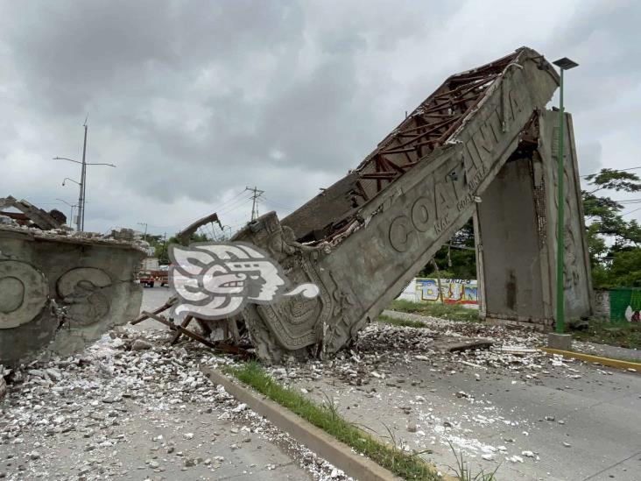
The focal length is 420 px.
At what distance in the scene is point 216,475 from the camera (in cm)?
326

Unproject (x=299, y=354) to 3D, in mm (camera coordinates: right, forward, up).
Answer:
(-344, 6750, -1825)

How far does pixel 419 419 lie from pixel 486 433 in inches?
25.5

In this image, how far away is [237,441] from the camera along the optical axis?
3926 mm

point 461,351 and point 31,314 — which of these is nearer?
point 31,314

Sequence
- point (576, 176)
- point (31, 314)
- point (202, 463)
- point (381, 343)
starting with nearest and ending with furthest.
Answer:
point (202, 463), point (31, 314), point (381, 343), point (576, 176)

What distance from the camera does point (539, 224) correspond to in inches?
436

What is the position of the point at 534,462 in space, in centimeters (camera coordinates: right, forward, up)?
(175, 344, -181)

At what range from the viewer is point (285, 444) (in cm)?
386

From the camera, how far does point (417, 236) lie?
26.6 ft

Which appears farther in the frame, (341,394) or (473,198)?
(473,198)

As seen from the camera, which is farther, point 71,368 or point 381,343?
point 381,343

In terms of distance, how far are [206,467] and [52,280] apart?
3.12m

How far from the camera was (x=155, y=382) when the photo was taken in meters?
5.63

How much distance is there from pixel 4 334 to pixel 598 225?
28.1 m

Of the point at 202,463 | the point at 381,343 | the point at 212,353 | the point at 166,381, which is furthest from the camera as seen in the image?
the point at 381,343

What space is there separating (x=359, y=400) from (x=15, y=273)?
13.6 feet

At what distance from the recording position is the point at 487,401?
511cm

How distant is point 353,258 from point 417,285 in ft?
58.0

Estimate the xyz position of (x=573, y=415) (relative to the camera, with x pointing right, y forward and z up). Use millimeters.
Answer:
(2834, 4723, -1964)

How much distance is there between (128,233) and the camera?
5527 millimetres

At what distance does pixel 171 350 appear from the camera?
23.8 feet

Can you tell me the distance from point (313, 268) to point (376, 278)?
4.37 feet
